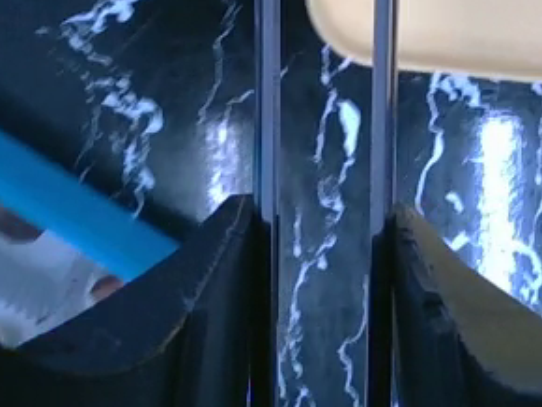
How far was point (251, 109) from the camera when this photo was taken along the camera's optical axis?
359 mm

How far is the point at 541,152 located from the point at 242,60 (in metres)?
0.153

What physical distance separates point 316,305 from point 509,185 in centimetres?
11.3

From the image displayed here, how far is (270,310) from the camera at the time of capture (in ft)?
0.466

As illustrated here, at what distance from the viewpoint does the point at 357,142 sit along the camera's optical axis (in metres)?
0.356

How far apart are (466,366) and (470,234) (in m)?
0.297

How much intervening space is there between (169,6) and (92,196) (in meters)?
0.100

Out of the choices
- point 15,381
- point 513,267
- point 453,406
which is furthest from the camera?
point 513,267

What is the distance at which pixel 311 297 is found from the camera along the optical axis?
37.5cm

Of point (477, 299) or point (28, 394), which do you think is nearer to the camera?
point (28, 394)

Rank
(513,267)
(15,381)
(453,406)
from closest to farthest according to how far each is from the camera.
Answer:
(15,381) → (453,406) → (513,267)

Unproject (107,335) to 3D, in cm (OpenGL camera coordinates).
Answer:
(-1.7, -1.4, -8.2)

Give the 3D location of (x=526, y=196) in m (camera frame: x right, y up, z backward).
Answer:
(0.125, 0.003, -0.350)

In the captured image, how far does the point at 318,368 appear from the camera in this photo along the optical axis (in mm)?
383

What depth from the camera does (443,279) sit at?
0.327 ft

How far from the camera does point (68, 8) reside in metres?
0.361

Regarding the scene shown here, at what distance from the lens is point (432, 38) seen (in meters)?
0.335

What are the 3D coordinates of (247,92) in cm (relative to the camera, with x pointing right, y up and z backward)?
(-1.1, 5.5, -35.8)

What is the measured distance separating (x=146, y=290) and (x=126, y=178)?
0.285 meters

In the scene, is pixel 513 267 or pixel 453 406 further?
pixel 513 267

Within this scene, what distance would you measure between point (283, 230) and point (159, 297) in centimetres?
27.7

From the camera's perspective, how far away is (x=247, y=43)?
1.157 feet
